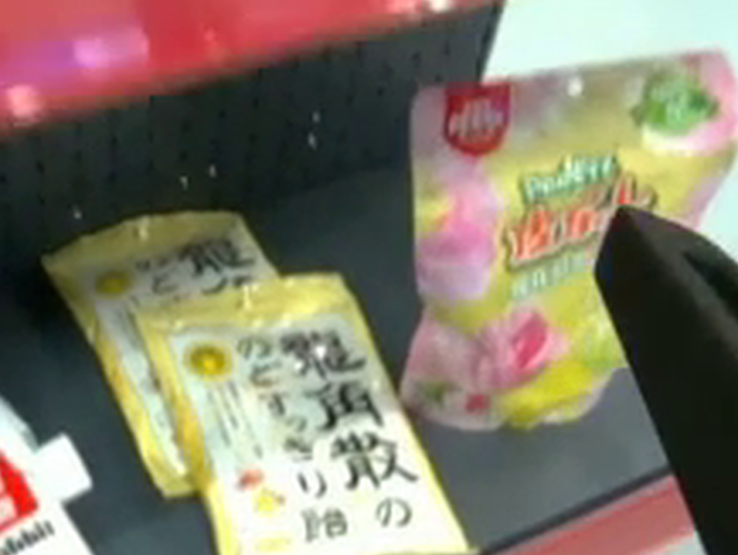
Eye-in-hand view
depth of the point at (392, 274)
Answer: ~28.9in
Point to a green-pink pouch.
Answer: (556, 243)
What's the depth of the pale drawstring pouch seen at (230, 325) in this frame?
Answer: No pale drawstring pouch in view
